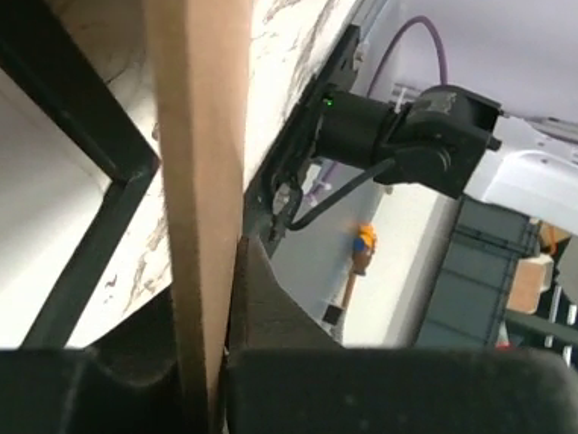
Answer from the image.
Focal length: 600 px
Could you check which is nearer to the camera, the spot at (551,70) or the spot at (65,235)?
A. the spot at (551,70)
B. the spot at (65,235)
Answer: B
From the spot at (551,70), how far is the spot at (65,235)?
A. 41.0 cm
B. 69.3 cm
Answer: B
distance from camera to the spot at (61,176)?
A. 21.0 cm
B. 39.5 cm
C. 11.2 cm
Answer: A
